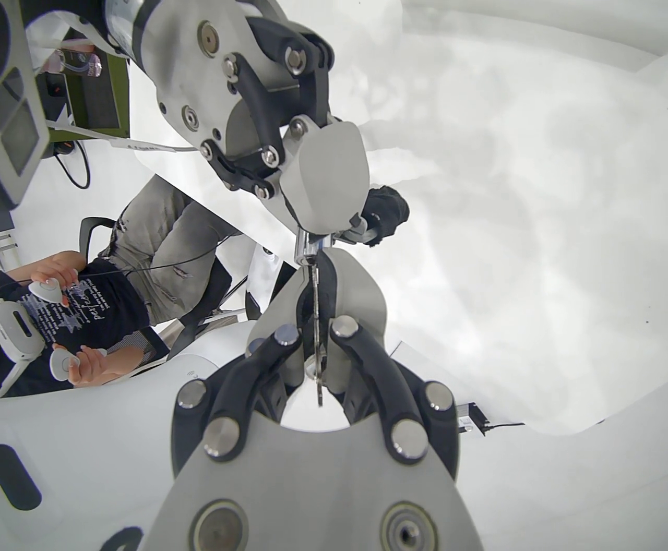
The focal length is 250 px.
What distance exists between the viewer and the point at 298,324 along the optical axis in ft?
0.319

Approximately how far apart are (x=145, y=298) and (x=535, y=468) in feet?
6.106

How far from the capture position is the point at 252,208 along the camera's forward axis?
1.491ft

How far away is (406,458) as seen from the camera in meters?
0.052

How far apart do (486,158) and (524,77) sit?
8.3 centimetres

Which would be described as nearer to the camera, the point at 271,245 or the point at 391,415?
the point at 391,415

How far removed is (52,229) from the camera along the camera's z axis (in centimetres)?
255.3

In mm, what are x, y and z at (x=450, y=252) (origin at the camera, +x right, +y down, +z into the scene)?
(166, -18, 325)

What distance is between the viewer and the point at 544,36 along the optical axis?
0.675ft

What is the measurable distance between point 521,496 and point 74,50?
108.09 inches

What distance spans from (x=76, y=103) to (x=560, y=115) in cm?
139.8

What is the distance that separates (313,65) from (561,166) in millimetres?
293

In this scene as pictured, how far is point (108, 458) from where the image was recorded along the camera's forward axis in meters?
0.236

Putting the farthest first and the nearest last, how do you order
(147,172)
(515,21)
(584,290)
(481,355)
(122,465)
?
(147,172) > (481,355) > (584,290) > (122,465) > (515,21)

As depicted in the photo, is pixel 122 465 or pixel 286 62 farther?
pixel 122 465

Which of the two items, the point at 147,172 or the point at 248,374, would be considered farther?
the point at 147,172

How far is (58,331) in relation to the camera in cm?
60.8

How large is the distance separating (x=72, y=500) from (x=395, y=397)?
32.2 cm

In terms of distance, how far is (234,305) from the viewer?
4.622ft

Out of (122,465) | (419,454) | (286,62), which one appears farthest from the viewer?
(122,465)

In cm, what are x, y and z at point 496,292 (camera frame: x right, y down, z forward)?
(22.4, 3.5, 31.6)

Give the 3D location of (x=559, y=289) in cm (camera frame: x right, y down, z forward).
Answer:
(28.1, 2.8, 27.9)

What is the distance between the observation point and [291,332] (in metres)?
0.087
